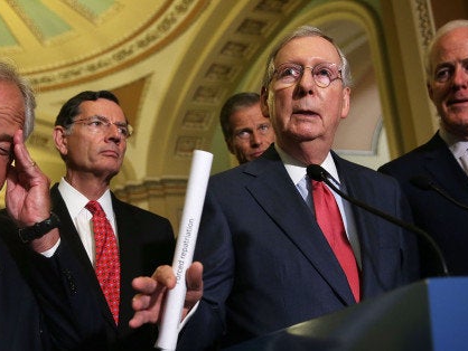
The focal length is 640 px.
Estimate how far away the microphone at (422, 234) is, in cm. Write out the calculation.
Opposite edges: (310, 165), (447, 266)
Physical size across the line of sight ≈ 31.3 cm
Size in the image = sqrt((447 - 310)^2 + (266 - 165)^2) = 170 px
Distance = focal length * physical size / size in the image = 640 * 31.3 / 170 = 117.8 cm
